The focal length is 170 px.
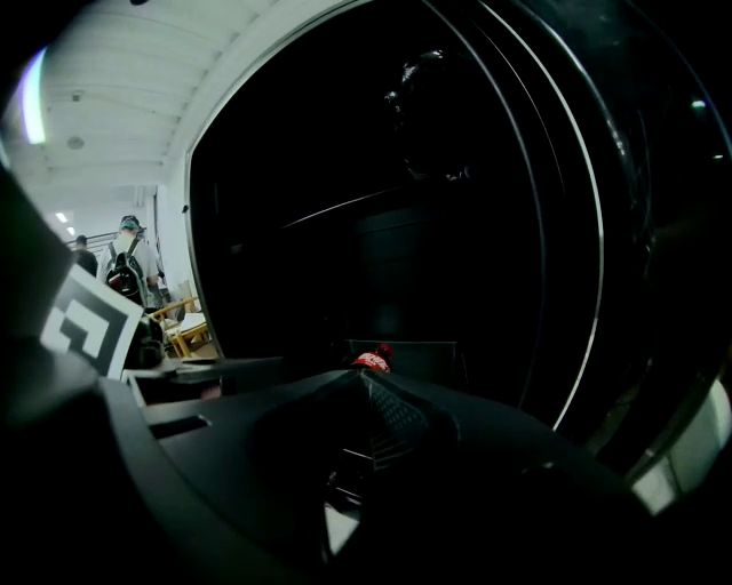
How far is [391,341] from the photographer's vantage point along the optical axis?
0.427 m

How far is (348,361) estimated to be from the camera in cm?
45.7

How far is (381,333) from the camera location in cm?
43.5

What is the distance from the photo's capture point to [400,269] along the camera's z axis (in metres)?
0.381

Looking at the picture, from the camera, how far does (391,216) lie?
1.189 ft

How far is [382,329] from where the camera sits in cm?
43.2

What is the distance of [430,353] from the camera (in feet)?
1.270

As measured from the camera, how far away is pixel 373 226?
15.14 inches
